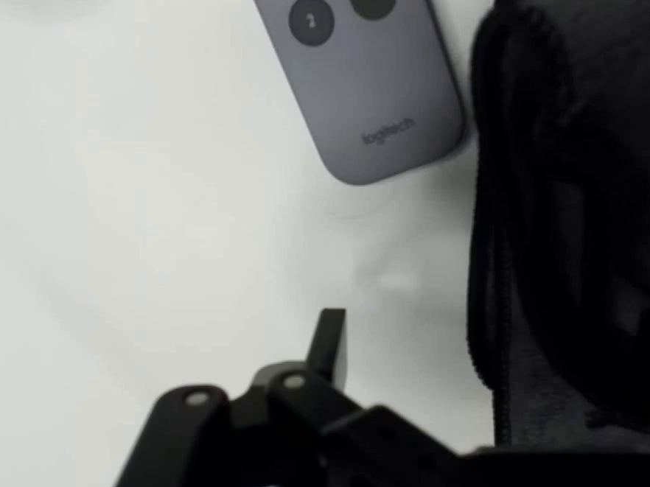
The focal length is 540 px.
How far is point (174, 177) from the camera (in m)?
0.187
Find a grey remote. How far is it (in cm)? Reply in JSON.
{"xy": [382, 95], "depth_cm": 16.4}
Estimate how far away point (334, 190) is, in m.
0.182
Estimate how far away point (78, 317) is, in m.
0.214
